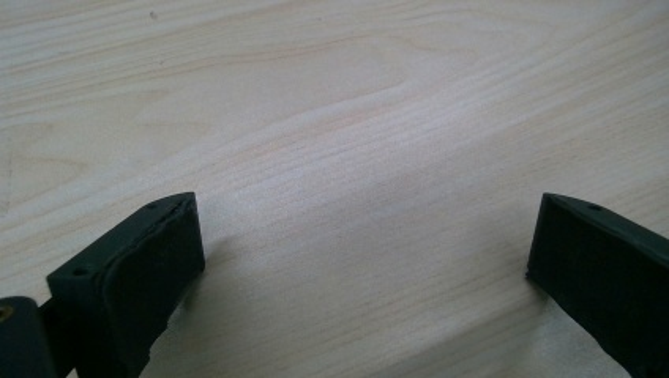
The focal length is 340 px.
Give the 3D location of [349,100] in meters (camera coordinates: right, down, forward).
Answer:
(0.005, -0.032, 0.124)

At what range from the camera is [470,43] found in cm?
13.7

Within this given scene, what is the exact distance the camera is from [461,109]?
0.122m

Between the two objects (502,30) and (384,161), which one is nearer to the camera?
(384,161)

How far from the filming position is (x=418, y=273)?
3.79 inches

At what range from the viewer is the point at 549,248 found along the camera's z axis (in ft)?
0.259

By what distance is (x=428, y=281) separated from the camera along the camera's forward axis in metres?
0.095

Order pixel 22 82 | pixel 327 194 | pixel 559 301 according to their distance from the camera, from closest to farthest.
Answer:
pixel 559 301
pixel 327 194
pixel 22 82

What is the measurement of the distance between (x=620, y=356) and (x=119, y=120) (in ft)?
0.502

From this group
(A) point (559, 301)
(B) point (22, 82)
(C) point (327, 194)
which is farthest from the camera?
(B) point (22, 82)

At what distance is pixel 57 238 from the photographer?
10.1 cm

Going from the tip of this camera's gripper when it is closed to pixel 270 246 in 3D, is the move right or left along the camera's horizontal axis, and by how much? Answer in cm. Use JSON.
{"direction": "left", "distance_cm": 2.8}

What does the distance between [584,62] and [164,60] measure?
6.45 inches

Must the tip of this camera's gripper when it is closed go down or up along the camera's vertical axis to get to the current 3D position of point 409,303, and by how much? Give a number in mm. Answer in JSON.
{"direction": "down", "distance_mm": 23}

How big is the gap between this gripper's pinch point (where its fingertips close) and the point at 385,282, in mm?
26

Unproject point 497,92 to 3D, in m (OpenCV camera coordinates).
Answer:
(0.060, -0.036, 0.125)

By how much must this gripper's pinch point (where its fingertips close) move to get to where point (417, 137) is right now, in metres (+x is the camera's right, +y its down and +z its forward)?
(0.019, -0.025, 0.003)

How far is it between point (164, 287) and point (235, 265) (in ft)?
0.087

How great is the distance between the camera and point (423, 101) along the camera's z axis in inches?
4.87

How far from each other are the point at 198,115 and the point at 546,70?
132 millimetres

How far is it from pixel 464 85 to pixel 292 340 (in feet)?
0.345

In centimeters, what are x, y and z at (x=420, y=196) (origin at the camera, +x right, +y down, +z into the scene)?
(2.7, 0.2, 10.7)

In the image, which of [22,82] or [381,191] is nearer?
[381,191]

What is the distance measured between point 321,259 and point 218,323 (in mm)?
32

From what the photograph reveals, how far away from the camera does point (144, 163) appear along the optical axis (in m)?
0.113

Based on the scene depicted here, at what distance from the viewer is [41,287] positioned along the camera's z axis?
9.5cm

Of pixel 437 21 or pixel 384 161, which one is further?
pixel 437 21
